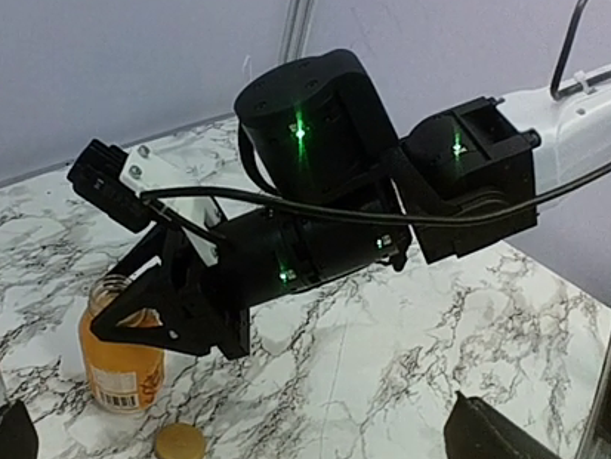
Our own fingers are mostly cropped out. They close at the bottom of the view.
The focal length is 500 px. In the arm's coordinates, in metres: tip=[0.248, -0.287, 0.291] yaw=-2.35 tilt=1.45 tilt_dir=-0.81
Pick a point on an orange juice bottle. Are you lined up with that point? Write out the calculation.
Orange juice bottle: pixel (125, 373)
Where the gripper would land, going straight down: below the image
Gap right in the image ≈ -0.046 m
Gap up in the image ≈ 0.161 m
Image right, in the arm's axes = (cos(yaw), sin(yaw)) = (cos(-2.35), sin(-2.35)) = (-0.703, -0.711)
Image up, in the arm's axes = (-sin(yaw), cos(yaw)) = (0.711, -0.703)
Move = gap right · image right + gap up · image up = -0.046 · (-0.703, -0.711) + 0.161 · (0.711, -0.703) = (0.147, -0.080) m
Target = tip + move = (0.248, -0.287) + (0.147, -0.080) = (0.395, -0.367) m
Distance to move = √(0.147² + (-0.080)²) = 0.167 m
Lined up (within 0.02 m)? 0.167 ≥ 0.02, so no
